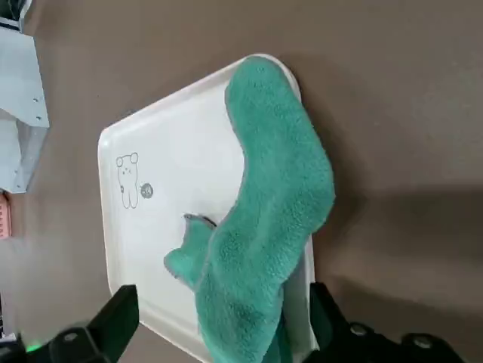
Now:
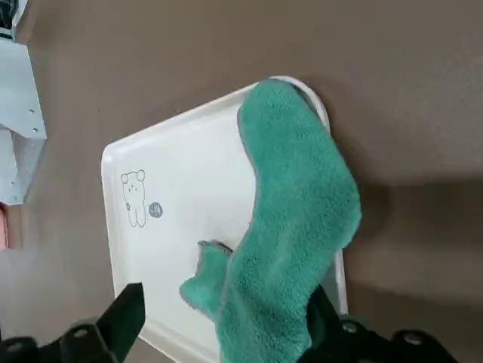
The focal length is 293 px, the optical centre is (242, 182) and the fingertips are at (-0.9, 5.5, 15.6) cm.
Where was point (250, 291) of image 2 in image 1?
[228, 264]
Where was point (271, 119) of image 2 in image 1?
[253, 99]
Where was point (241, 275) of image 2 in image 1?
[222, 248]
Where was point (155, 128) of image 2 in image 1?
[149, 110]
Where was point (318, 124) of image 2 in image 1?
[295, 104]
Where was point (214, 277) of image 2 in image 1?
[197, 250]
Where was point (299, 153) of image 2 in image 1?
[278, 134]
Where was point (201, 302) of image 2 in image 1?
[184, 273]
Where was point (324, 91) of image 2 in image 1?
[299, 70]
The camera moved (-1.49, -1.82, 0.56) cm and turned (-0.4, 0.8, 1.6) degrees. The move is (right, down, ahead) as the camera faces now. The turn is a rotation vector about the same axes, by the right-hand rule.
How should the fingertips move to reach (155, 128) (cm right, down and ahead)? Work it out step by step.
Match in image 1: (149, 110)
Lens distortion: small
Without the rotation = (149, 110) rotated by (0.4, -0.8, -1.6) degrees = (142, 110)
Disparity in y = 110 − 128 = -18 px
Pixels from centre = 110 − 182 = -72 px
Depth = (focal length × move down − pixels from centre × move ahead) ÷ disparity = (293 × (-1.82) − (-72) × 0.56) ÷ (-18) = (-533.26 − (-40.32)) ÷ (-18) = -492.94 ÷ (-18) = 27.4 cm
Right of the camera = (x − centre x) × depth ÷ focal length = (155 − 242) × 27.4 ÷ 293 = -8.1 cm
Down from the camera = (y − centre y) × depth ÷ focal length = (128 − 182) × 27.4 ÷ 293 = -5.0 cm
From the fingertips = (right, down, depth) − fingertips = (-8.1, -5.0, 27.4) − (-0.9, 5.5, 15.6) = (-7.2, -10.5, 11.8) cm
Is that point where the fingertips would close? no
